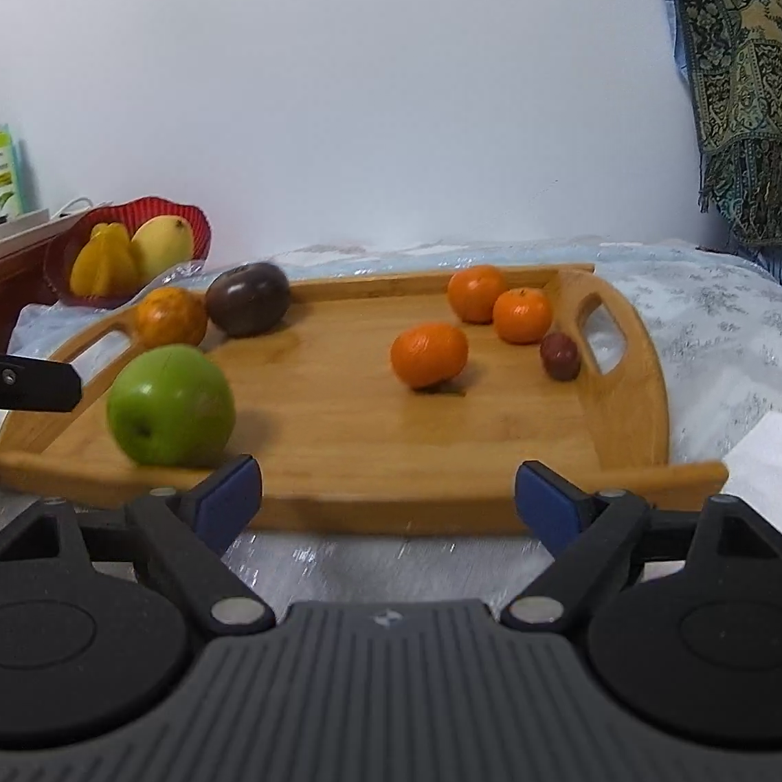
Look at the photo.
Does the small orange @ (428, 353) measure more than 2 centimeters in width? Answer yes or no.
yes

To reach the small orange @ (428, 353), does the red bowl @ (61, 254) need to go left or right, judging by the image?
right

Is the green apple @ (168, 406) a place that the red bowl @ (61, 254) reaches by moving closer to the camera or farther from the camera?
closer

